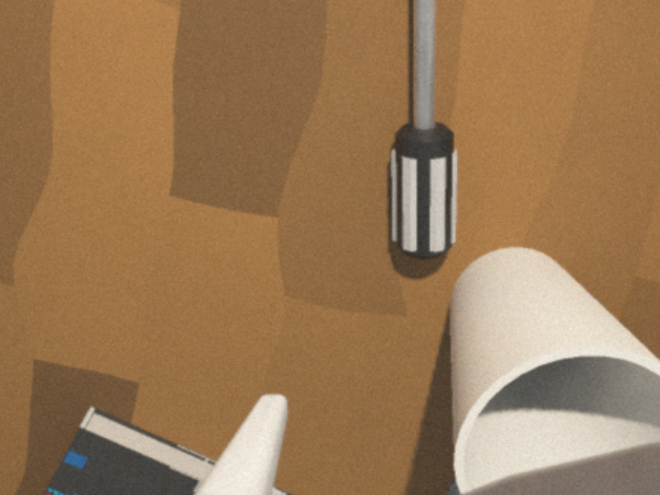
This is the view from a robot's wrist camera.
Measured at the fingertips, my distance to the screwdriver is 170 mm.
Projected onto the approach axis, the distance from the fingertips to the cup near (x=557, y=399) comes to 163 mm.
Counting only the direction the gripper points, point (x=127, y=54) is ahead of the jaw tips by 187 mm.
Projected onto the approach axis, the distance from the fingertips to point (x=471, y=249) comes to 196 mm.
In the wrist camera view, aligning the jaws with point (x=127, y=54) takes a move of 122 mm to the left and 27 mm up.
